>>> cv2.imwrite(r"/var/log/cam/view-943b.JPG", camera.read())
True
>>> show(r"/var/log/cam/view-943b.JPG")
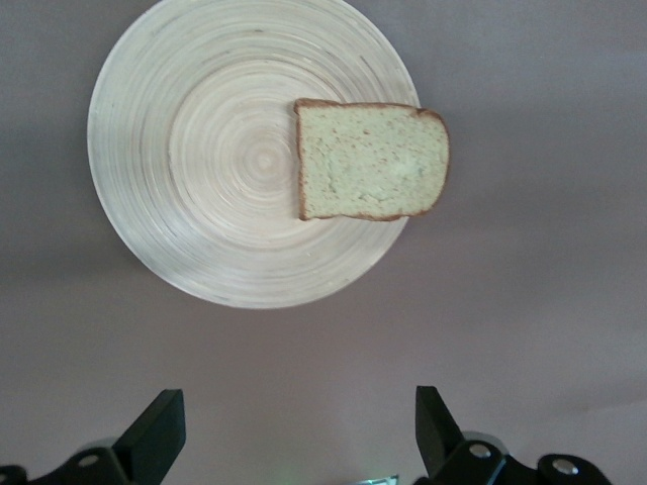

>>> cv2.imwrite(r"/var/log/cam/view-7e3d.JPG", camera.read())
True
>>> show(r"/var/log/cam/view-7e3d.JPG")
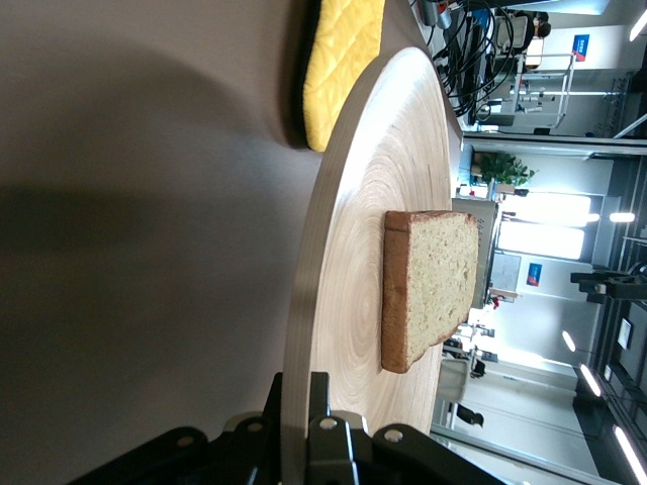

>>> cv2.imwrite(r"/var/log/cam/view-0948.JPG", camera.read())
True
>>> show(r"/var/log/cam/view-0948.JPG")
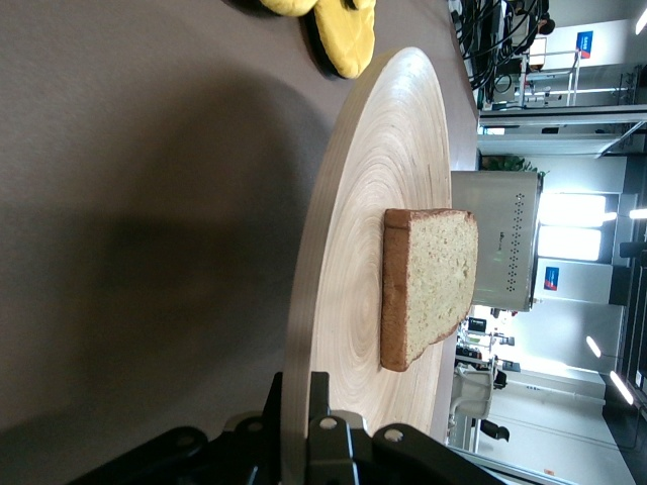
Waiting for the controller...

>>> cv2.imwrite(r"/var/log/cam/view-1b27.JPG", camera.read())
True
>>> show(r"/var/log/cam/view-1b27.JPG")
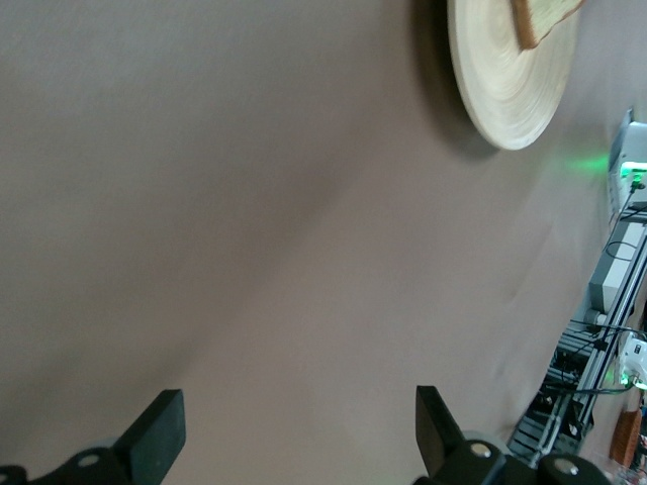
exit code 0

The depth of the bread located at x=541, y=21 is 48.0cm.
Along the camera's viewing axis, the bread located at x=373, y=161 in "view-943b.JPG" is 37.1cm out.
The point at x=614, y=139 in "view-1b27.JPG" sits 91.1cm from the camera.
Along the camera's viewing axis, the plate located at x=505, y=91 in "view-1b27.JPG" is 48.5cm out.
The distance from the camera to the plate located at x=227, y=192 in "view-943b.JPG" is 39.4cm.
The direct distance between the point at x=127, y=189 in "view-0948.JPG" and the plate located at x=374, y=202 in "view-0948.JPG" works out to 13.3cm.
